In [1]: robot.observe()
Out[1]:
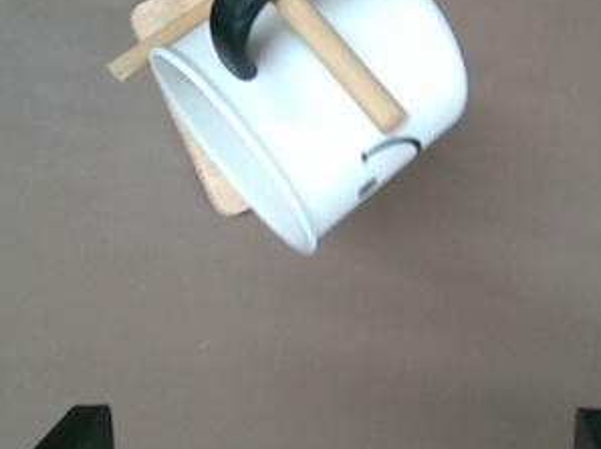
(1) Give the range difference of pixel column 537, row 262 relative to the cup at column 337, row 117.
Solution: 28.9 cm
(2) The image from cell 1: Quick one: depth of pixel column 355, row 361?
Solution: 55.9 cm
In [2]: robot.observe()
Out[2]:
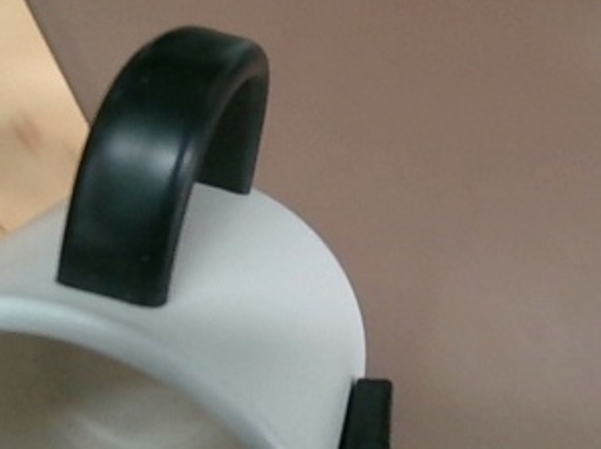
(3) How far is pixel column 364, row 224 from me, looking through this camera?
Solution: 49.6 cm
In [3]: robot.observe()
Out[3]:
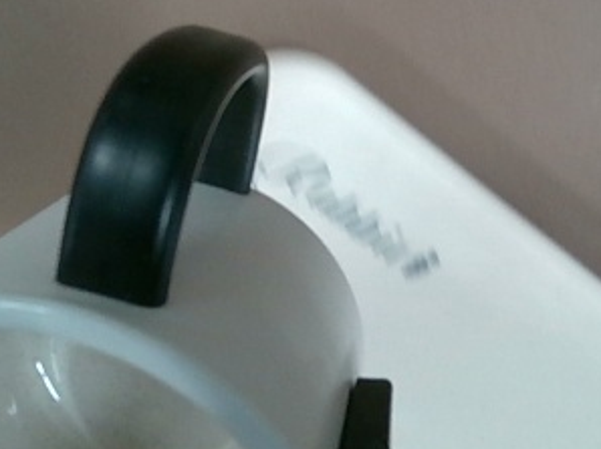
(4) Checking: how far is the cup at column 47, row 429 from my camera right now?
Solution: 19.2 cm
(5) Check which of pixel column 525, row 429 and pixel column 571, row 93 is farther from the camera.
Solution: pixel column 525, row 429
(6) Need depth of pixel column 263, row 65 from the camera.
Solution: 12.7 cm
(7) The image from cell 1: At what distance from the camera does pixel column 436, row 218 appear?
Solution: 55.3 cm
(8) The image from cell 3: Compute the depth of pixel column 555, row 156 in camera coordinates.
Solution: 31.7 cm
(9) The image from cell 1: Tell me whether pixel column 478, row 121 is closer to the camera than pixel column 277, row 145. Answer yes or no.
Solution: no
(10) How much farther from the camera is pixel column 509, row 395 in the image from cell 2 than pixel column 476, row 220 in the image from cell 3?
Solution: 18.7 cm
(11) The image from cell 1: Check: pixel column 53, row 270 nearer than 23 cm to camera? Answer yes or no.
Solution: no
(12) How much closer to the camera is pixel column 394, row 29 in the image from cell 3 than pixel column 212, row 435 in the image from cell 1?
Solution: 26.3 cm
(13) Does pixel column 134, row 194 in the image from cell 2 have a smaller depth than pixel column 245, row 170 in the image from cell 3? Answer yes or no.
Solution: yes
